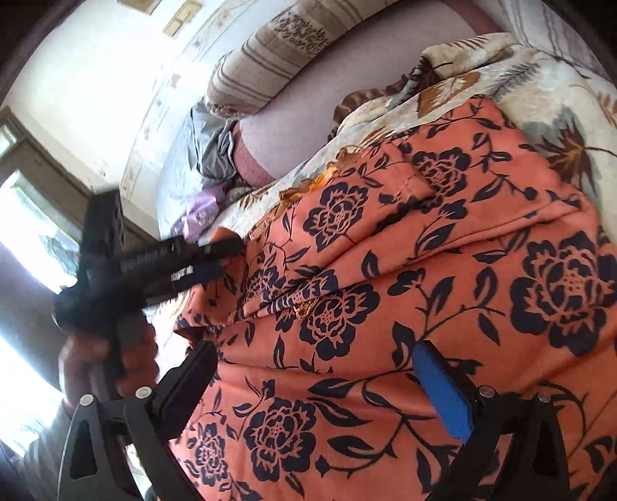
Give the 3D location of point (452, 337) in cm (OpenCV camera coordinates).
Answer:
(7.4, 3.5, 10.7)

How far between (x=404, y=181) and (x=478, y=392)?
0.17 metres

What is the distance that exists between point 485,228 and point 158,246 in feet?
0.70

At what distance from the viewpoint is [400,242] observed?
0.523 ft

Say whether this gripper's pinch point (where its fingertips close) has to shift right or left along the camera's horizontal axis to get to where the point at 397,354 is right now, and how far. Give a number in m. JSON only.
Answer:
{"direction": "right", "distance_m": 0.048}

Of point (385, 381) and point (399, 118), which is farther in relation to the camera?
point (399, 118)

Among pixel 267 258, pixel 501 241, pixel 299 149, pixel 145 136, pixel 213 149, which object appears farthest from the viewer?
pixel 145 136

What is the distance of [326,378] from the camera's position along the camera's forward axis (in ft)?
0.42

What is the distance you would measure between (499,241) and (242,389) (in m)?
0.23

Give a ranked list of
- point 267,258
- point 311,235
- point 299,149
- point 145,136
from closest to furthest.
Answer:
point 311,235 → point 267,258 → point 299,149 → point 145,136

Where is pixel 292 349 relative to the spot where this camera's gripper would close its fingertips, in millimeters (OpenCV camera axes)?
(-18, 29, 61)

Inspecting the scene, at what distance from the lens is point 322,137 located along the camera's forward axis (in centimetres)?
46.0

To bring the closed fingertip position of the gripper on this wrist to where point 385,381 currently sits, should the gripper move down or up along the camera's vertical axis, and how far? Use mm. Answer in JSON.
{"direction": "down", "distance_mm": 22}

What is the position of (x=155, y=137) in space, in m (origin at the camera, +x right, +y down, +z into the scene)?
(-0.681, -0.581, 0.737)

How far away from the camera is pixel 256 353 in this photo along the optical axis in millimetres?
218

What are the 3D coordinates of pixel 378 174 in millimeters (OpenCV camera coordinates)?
(65, -95, 213)

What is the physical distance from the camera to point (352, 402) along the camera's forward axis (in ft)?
0.38

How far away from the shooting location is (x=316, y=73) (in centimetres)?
36.9

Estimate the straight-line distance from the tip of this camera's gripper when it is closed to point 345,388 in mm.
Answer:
34

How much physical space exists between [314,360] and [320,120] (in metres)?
0.47

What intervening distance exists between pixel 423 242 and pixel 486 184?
68 mm

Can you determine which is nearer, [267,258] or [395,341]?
[395,341]

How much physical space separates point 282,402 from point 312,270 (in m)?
0.12

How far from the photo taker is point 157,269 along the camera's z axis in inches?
5.49

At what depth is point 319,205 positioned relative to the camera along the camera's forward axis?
25.0cm

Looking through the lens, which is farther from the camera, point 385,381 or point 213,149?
point 213,149

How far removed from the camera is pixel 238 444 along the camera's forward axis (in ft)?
0.49
